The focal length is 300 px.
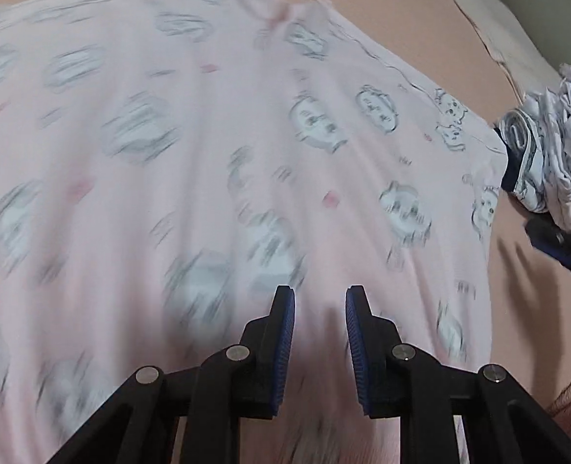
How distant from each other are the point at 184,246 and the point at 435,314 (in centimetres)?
14.8

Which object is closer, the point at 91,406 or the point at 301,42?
the point at 91,406

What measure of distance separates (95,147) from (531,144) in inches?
15.94

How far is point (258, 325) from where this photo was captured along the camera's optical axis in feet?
0.31

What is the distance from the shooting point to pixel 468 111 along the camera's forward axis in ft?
0.91

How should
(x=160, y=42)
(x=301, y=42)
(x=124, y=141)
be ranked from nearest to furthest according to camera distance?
(x=124, y=141)
(x=160, y=42)
(x=301, y=42)

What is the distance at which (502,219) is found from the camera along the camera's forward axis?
0.25m

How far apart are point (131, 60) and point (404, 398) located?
9.11 inches

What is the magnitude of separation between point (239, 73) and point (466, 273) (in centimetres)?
21.3

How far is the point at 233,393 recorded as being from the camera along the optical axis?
0.215 ft

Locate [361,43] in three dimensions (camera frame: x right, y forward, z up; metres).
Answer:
(0.073, 0.258, 0.191)

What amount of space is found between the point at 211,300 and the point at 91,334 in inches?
2.30

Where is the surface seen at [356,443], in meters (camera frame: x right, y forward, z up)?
(0.033, 0.124, -0.109)

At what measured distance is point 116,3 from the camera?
17.9 centimetres

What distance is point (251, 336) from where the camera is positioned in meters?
0.09

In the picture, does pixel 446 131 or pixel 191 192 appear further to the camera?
pixel 446 131

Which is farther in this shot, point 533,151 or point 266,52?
point 533,151

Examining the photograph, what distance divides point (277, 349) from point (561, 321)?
389 millimetres

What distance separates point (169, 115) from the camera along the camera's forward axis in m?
0.16

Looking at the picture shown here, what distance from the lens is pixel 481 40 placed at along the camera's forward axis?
513mm

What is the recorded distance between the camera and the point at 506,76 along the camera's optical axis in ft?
1.60

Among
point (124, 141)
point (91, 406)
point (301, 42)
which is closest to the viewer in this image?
point (91, 406)

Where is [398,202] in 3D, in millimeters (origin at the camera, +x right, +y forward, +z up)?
(73, 187, 19)
